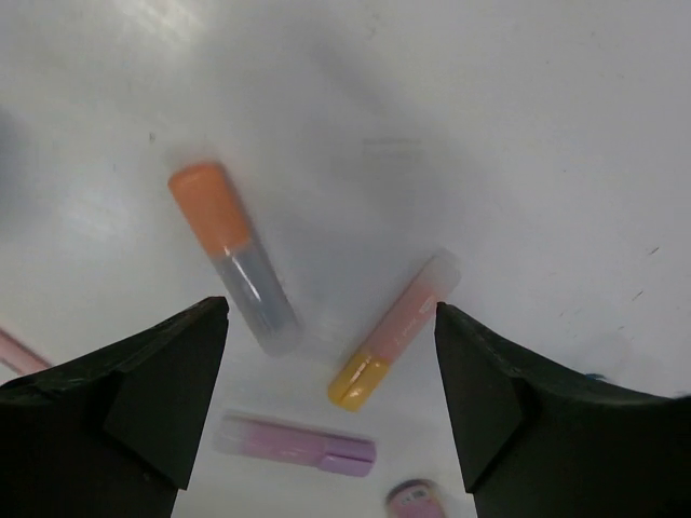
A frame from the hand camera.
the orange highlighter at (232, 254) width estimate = 3 centimeters
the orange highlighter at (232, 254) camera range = 21 centimeters
